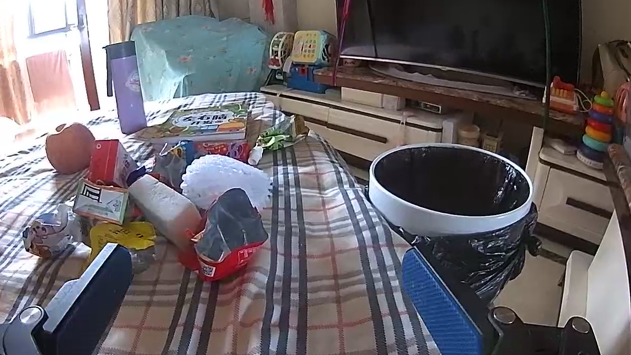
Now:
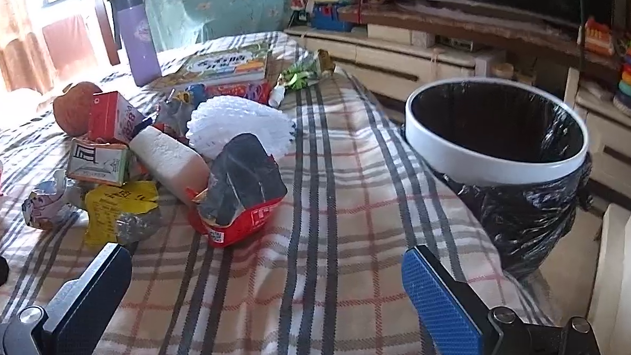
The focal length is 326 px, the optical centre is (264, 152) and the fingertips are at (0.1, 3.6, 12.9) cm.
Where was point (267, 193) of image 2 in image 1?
[249, 239]
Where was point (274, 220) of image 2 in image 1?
[254, 261]
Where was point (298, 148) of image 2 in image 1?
[274, 203]
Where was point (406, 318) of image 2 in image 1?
[365, 339]
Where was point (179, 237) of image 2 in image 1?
[170, 272]
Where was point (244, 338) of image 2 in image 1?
[231, 352]
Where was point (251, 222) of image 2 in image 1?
[237, 260]
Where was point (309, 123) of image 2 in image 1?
[284, 181]
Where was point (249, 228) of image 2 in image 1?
[235, 265]
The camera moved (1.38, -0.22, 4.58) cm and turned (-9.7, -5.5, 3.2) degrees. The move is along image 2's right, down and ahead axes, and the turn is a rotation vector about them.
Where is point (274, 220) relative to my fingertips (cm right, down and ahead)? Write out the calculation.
Same point in image 1: (254, 261)
Lens distortion: too large to triangulate
Estimated depth: about 22.1 cm
Right of the camera = (x - centre x) * depth / focal length = (274 - 264) * 22.1 / 326 = 0.7 cm
Down from the camera = (y - centre y) * depth / focal length = (220 - 152) * 22.1 / 326 = 4.6 cm
Offset = (right, down, depth) - fingertips = (0.7, 4.6, 22.1) - (0.1, 3.6, 12.9) = (0.6, 1.0, 9.2) cm
Would the fingertips close on that exact spot? no
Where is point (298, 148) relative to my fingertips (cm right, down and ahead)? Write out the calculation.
Same point in image 1: (274, 203)
Lens distortion: small
Corrected for the turn = (274, 203) rotated by (9.7, 5.5, -3.2) degrees = (307, 146)
Disparity in x = 307 - 298 = 9 px, too small to triangulate
Estimated depth: about 30.6 cm
Right of the camera = (x - centre x) * depth / focal length = (298 - 264) * 30.6 / 326 = 3.2 cm
Down from the camera = (y - centre y) * depth / focal length = (148 - 152) * 30.6 / 326 = -0.4 cm
Offset = (right, down, depth) - fingertips = (3.2, -0.4, 30.6) - (0.1, 3.6, 12.9) = (3.1, -4.0, 17.7) cm
Would the fingertips close on that exact spot? no
